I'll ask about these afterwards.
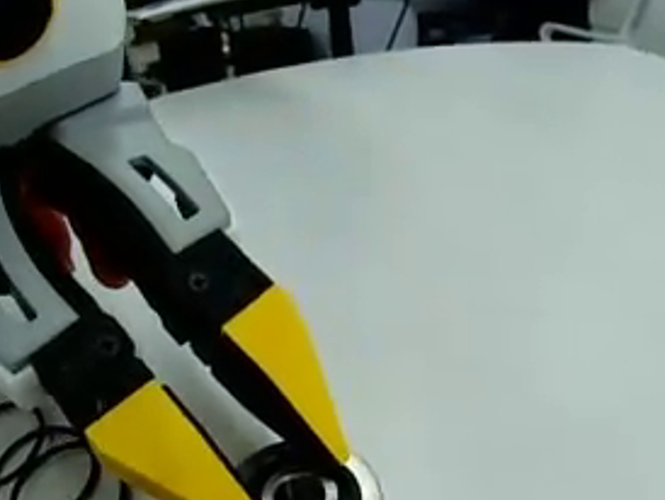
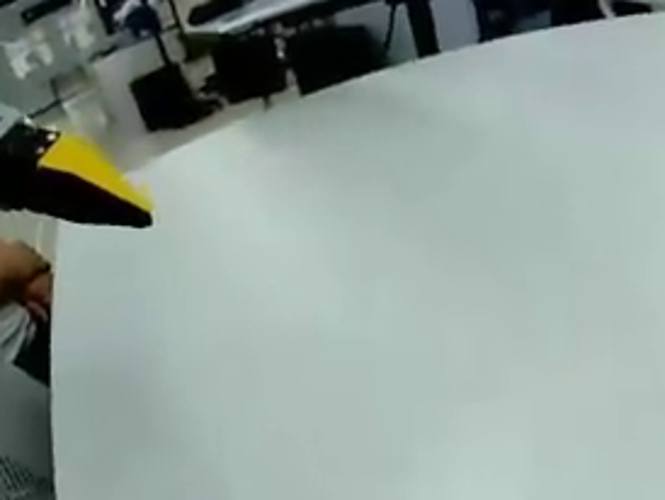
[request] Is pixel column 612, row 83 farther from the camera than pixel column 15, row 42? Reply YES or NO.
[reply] NO
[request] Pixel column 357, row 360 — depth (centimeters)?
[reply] 19.8 cm
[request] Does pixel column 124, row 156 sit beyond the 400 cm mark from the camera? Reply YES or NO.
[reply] NO
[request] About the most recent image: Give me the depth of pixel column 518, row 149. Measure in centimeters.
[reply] 32.6 cm
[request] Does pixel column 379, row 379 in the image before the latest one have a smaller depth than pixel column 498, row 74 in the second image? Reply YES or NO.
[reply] YES
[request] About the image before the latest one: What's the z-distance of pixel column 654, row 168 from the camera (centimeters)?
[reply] 33.4 cm
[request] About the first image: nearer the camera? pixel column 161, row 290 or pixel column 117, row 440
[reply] pixel column 117, row 440
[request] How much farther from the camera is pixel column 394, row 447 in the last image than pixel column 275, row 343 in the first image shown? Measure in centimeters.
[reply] 3.5 cm
